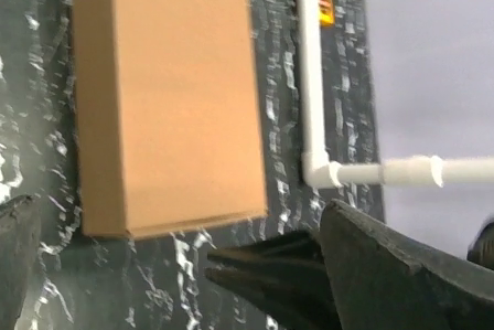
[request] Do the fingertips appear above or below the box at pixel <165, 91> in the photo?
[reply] below
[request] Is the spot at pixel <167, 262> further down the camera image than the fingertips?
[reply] yes
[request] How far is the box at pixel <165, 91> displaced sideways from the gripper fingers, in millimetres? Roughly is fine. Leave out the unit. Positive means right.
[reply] -14
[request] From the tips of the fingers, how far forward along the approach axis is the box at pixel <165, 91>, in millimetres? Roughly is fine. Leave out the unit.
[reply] 211
